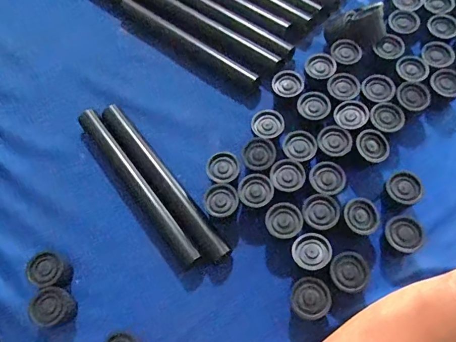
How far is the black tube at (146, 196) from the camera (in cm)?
42.4
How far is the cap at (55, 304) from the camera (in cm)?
36.8
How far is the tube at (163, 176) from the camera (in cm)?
42.4
